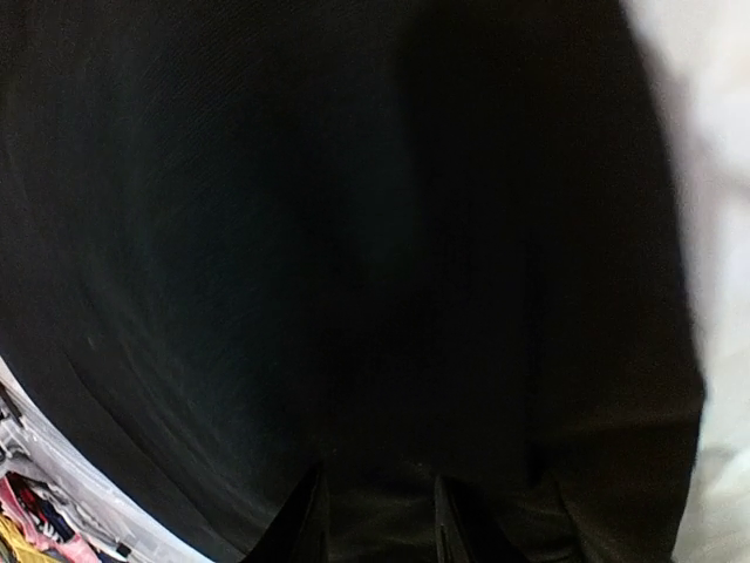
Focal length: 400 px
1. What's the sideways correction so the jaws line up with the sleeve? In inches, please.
right by 1.7 inches
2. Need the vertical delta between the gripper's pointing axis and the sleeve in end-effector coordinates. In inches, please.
up by 1.7 inches
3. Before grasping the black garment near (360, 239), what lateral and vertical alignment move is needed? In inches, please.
left by 0.2 inches; up by 2.5 inches
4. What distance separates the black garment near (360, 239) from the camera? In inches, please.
2.8 inches
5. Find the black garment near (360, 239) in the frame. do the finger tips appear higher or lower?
lower
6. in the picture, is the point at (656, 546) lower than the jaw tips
yes
